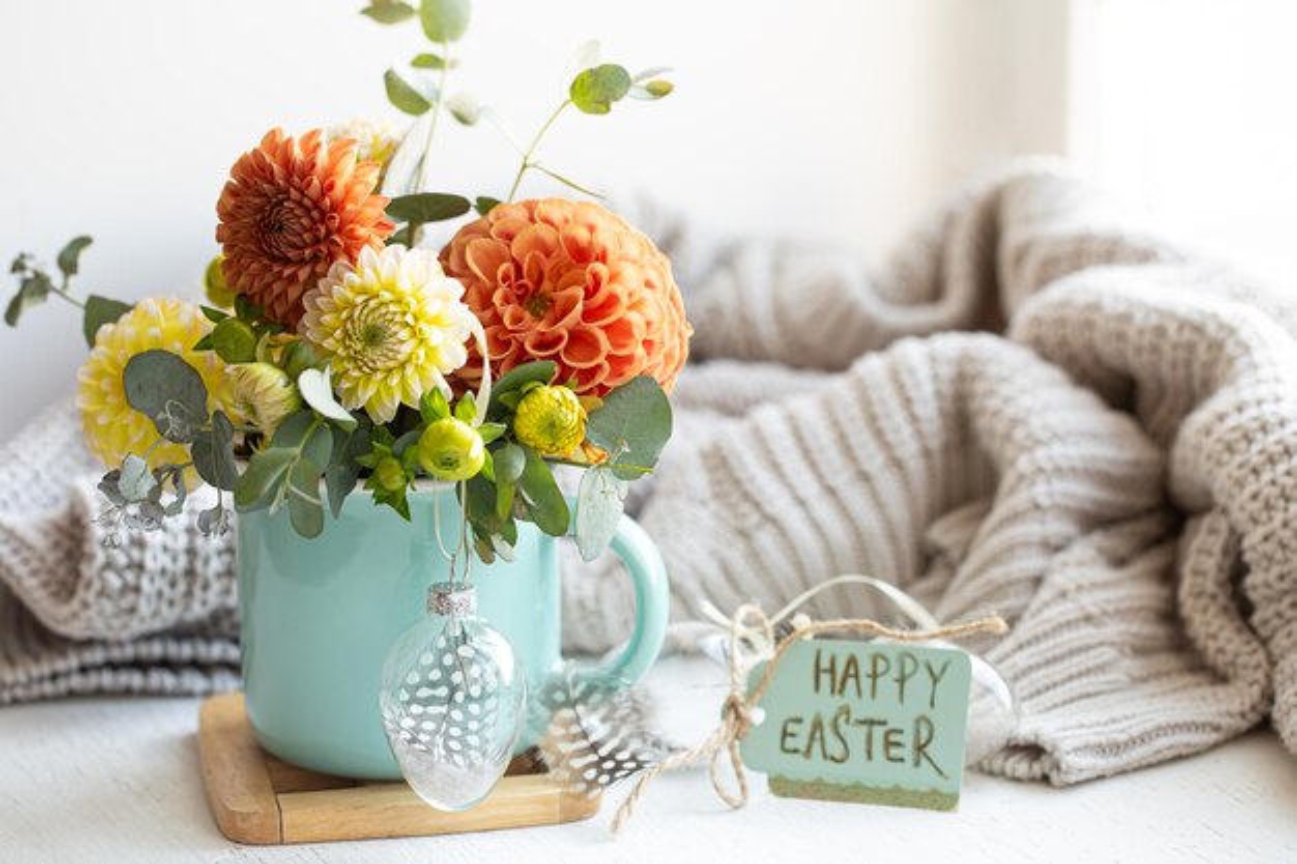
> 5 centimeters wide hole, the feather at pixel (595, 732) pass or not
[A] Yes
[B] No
A
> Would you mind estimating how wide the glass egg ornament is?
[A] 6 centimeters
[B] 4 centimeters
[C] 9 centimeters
B
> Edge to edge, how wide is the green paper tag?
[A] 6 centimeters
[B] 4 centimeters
A
